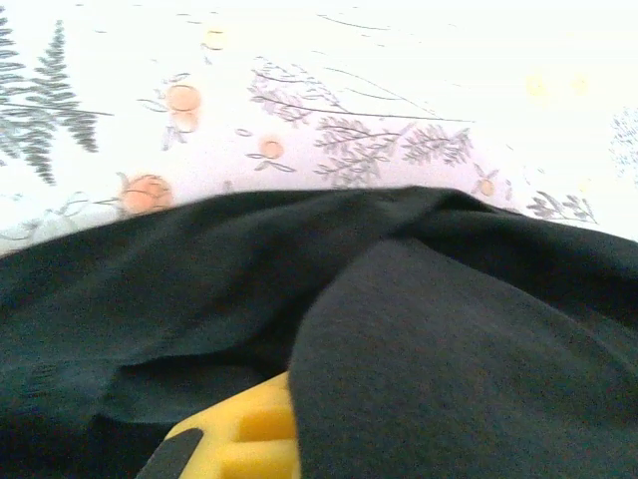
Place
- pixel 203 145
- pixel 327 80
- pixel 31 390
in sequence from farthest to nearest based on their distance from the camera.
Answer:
pixel 327 80 → pixel 203 145 → pixel 31 390

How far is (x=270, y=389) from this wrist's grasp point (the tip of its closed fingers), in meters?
0.021

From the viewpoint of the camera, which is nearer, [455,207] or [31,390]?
[31,390]

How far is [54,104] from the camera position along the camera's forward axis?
5.71 inches

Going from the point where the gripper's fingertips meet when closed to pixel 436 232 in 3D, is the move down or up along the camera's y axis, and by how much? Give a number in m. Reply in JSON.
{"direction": "up", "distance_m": 0.038}

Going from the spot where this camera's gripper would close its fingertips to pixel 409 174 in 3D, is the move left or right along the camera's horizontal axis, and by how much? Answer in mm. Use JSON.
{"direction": "right", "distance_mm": 45}

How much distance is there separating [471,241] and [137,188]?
0.147 metres

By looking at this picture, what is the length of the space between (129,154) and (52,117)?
0.094 feet

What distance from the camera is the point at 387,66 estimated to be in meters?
0.202

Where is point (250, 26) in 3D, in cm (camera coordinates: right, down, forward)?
(-3.2, -9.6, 17.3)

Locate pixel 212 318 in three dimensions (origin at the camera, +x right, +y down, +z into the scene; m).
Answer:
(-0.043, 0.031, 0.154)

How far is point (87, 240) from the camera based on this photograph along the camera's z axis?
0.147 metres

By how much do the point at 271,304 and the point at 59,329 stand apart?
7.8cm

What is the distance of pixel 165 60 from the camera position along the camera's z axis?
6.30 inches

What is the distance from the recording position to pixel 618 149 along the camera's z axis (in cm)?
28.0

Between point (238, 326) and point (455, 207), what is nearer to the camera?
point (238, 326)

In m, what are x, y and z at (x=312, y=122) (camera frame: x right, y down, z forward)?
(-0.005, -0.057, 0.186)

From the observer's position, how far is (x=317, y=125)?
18.7cm

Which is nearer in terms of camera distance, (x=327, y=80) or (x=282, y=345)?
(x=282, y=345)

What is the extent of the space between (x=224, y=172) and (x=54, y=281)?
0.078 m

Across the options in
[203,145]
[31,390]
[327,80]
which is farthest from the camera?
[327,80]

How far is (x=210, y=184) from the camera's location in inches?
6.63

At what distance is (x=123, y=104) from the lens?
0.506 feet

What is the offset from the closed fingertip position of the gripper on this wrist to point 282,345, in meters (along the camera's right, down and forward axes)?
(-0.019, 0.011, 0.073)

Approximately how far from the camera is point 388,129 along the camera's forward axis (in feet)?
0.666

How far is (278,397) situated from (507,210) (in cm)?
21.0
